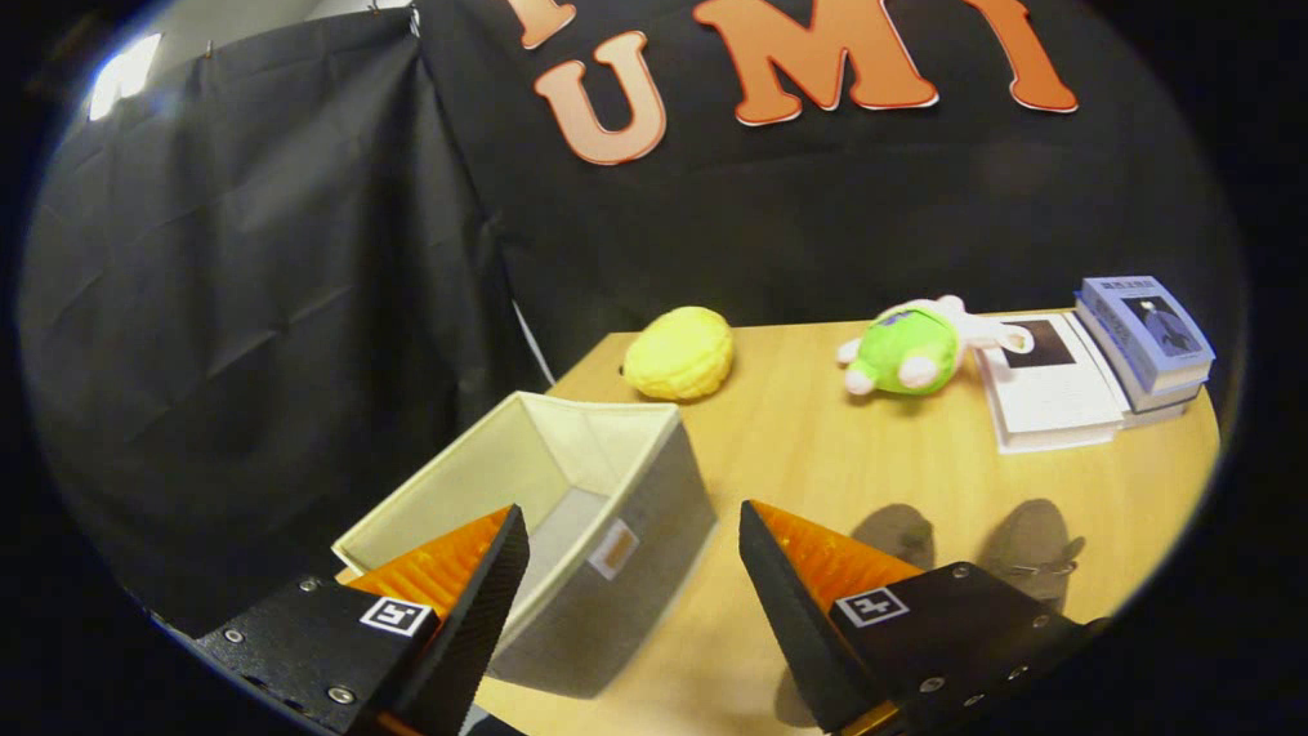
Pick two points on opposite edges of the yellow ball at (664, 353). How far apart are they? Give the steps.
Actual span ~ 14.7 cm
Opposite edges: (626, 353), (732, 353)
Apparent span = 732 - 626 = 106 px
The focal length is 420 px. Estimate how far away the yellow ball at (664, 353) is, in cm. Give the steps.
Depth = focal length * actual span / apparent span = 420 * 14.7 / 106 = 58.2 cm
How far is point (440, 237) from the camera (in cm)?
95.2
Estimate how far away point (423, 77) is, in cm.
90.9
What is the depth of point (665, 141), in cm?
73.5
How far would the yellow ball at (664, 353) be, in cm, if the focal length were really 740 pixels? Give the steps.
Depth = focal length * actual span / apparent span = 740 * 14.7 / 106 = 102.6 cm
